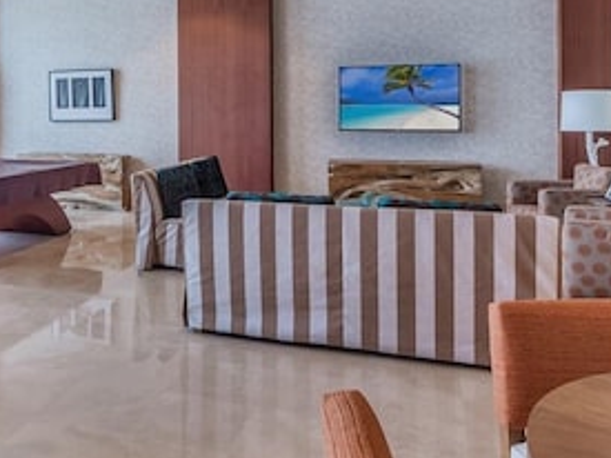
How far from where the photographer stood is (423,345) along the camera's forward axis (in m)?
3.81

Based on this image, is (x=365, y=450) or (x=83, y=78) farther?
(x=83, y=78)

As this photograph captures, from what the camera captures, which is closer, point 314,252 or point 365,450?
point 365,450

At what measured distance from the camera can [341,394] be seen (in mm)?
1211

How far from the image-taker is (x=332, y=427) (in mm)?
1116

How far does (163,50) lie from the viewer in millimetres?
7840

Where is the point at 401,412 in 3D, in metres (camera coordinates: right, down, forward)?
(0.37, 0.76, 3.22)

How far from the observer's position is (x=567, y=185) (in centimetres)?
619

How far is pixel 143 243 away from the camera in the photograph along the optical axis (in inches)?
209

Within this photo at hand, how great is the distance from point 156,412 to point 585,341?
1759 mm

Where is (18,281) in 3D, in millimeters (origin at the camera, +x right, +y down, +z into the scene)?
(-2137, 408, 4876)

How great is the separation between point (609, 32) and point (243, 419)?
5.35 m

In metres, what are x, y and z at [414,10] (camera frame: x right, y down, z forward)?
(1.10, -2.30, 7.27)

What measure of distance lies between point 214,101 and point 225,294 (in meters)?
4.10

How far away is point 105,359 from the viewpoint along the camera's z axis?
3547mm

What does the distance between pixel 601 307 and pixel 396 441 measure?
3.95 feet

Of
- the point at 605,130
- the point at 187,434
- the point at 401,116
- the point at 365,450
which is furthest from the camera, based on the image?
the point at 401,116

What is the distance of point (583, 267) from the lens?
3.30m

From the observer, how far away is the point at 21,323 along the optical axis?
399 cm

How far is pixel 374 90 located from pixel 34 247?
3.86 meters

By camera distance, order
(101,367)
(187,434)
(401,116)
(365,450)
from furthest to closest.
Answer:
(401,116)
(101,367)
(187,434)
(365,450)

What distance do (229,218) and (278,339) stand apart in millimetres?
705

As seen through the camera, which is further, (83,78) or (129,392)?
(83,78)
